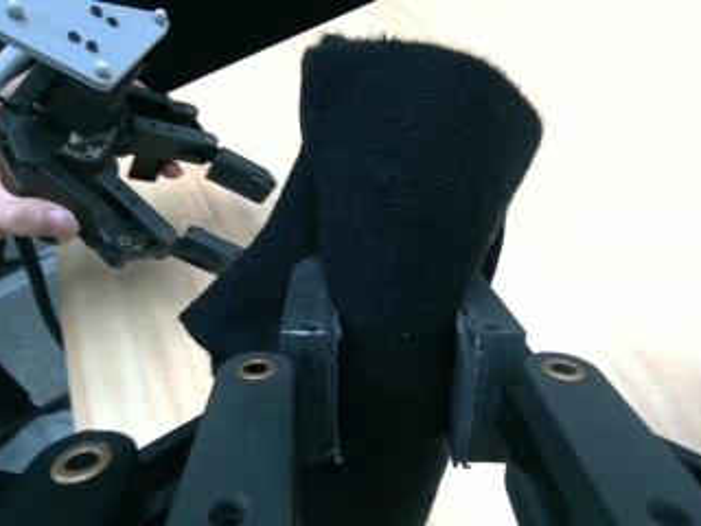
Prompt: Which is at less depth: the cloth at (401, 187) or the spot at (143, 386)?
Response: cloth at (401, 187)

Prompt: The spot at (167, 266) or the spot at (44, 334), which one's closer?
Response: spot at (167, 266)

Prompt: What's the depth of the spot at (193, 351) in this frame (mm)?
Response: 271

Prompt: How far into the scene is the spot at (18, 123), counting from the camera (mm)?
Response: 210

